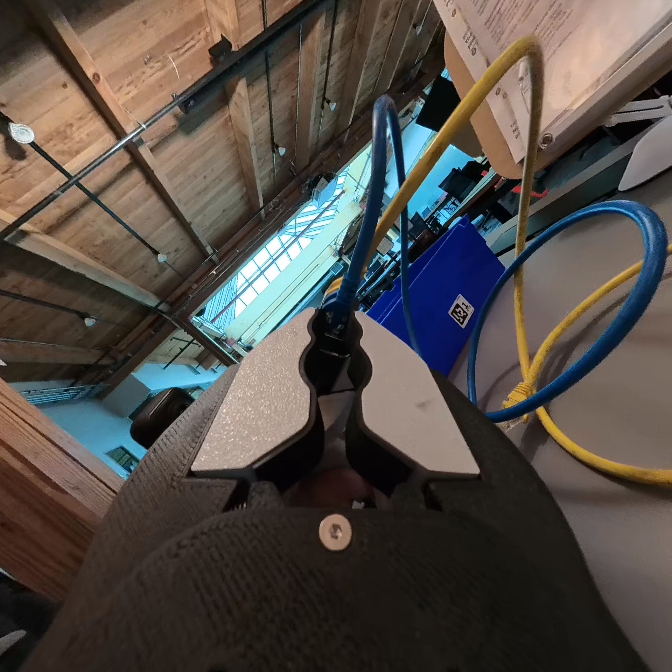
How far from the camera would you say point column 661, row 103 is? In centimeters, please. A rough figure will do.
31 cm.
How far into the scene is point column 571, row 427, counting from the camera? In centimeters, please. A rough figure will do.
16 cm.
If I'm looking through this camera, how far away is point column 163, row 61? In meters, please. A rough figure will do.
2.45 m.
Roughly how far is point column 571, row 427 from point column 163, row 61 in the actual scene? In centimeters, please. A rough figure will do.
373 cm.
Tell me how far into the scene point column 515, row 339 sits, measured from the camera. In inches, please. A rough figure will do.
11 in.
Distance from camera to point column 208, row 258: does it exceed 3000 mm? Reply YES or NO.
YES.
